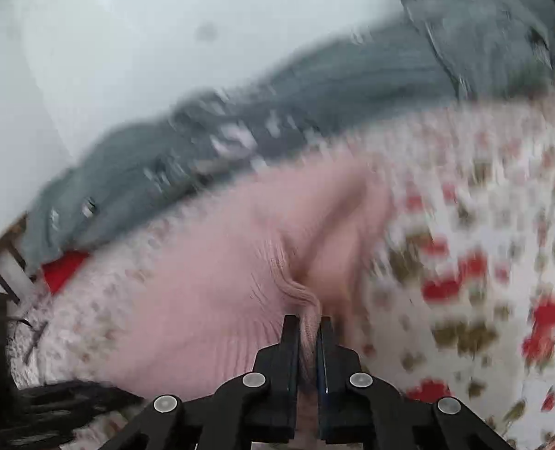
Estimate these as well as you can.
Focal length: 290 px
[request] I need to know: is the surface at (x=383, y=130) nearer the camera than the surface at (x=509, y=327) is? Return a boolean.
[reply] false
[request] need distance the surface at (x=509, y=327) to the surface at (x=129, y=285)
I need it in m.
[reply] 0.475
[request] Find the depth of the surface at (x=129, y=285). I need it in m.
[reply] 0.412
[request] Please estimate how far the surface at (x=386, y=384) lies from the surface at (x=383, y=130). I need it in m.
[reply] 0.463
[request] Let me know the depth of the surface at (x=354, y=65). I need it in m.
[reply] 0.449
